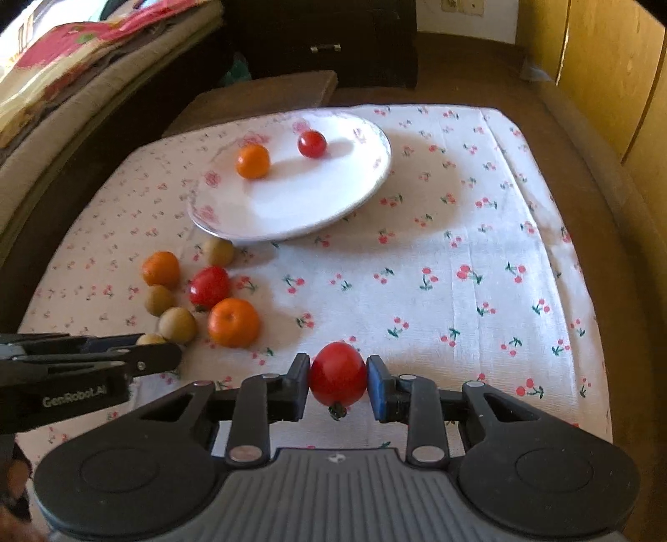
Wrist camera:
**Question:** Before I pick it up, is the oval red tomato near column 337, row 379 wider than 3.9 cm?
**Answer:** No.

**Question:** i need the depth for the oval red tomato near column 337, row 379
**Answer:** Around 12.8 cm.

